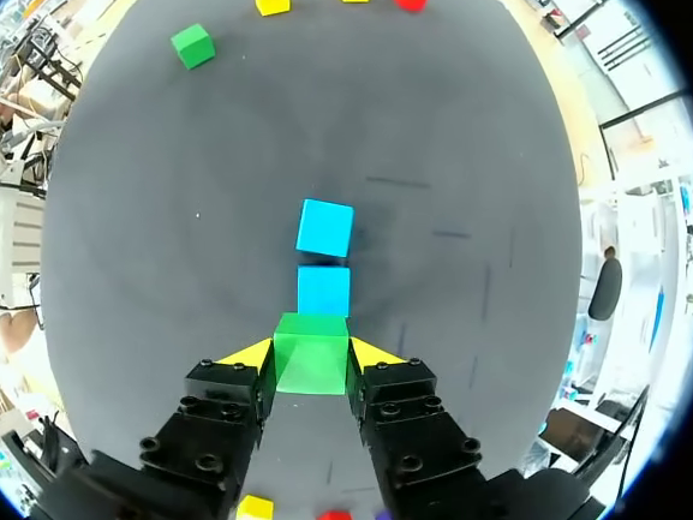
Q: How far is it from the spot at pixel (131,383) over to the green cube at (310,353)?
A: about 196 millimetres
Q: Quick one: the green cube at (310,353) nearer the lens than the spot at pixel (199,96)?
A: yes
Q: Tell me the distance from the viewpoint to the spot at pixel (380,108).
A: about 183 millimetres
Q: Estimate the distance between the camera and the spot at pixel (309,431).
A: about 176 millimetres
